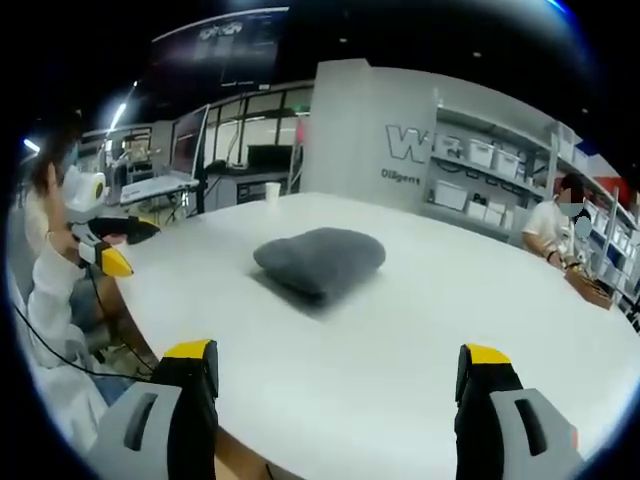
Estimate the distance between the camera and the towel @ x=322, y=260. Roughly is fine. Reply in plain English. 32 centimetres.
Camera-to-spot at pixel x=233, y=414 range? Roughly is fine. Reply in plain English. Close to 14 centimetres.
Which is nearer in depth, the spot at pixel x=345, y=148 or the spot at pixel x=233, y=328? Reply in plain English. The spot at pixel x=233, y=328 is nearer the lens.
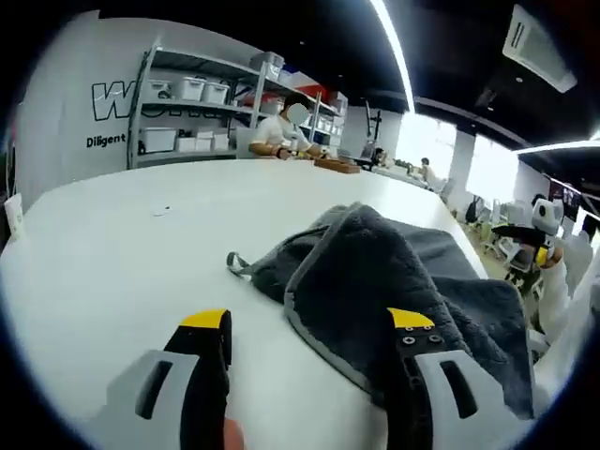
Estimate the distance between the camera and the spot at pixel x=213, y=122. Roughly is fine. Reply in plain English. 239 centimetres.
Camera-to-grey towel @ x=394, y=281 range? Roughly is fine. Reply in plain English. Close to 13 centimetres.
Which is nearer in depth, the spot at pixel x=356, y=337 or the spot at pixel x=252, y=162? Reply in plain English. The spot at pixel x=356, y=337 is nearer the lens.
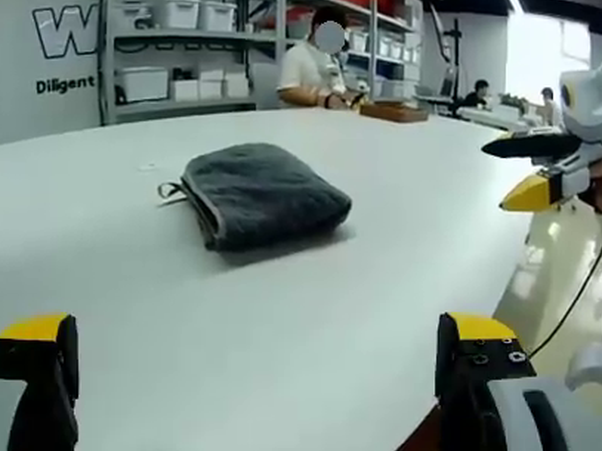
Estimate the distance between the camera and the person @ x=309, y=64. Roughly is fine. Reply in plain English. 165 centimetres.
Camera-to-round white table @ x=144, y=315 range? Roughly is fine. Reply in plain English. Close to 22 centimetres.
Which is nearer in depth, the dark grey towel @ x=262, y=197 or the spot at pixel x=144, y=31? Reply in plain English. The dark grey towel @ x=262, y=197 is nearer the lens.
